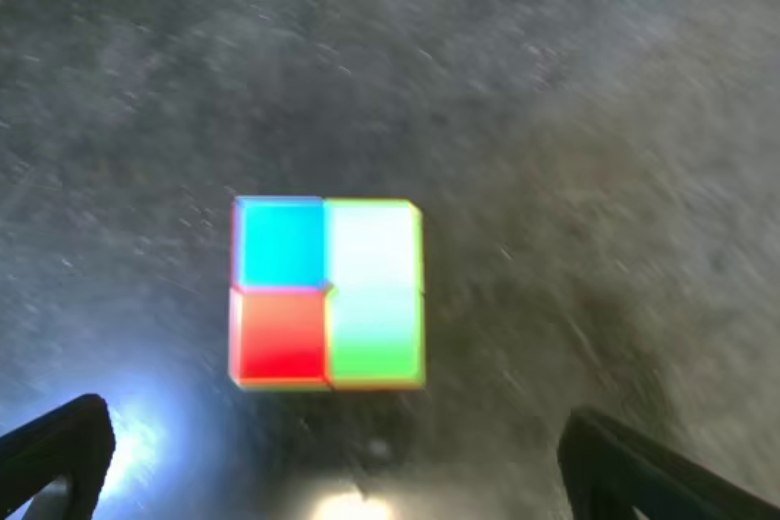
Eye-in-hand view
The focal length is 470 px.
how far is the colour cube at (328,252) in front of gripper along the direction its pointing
Around 2 in to go.
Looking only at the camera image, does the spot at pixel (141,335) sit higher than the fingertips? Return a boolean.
True.
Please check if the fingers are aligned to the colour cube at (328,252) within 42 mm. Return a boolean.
True
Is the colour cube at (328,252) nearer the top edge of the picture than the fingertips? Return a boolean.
True.
